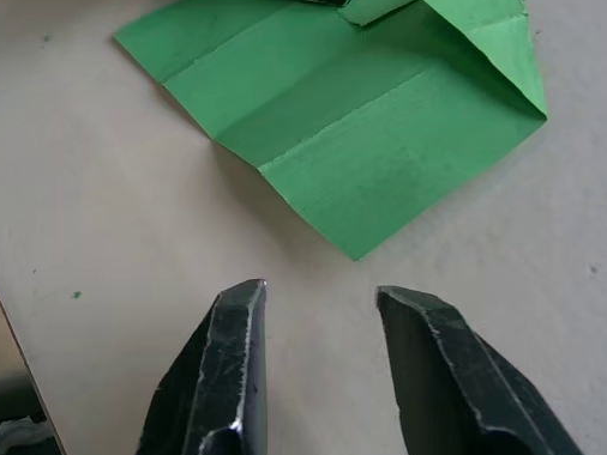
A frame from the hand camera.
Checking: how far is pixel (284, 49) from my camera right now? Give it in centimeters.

18.5 centimeters

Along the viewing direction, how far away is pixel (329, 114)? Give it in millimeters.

158 millimeters

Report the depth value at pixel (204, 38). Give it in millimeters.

191 millimeters

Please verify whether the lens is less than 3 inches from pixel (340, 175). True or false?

False

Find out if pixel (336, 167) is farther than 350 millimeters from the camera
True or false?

False

